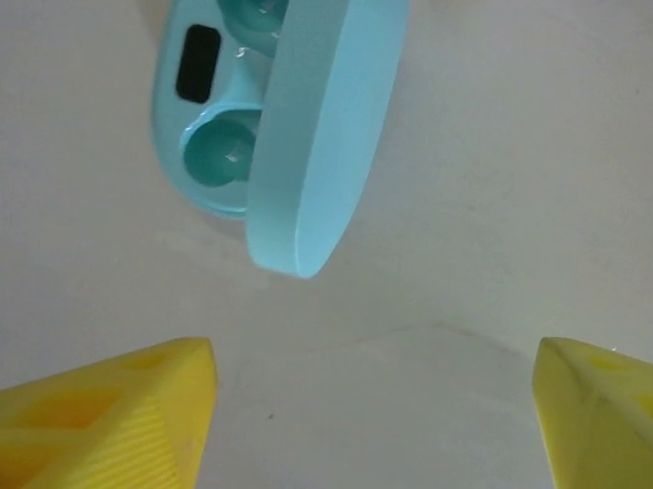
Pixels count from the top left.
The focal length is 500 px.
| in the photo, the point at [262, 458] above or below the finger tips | Below. |
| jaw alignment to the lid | 5 mm left; 61 mm up. |
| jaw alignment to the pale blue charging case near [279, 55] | 12 mm left; 59 mm up. |
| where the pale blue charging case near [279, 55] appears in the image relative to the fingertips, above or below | Above. |
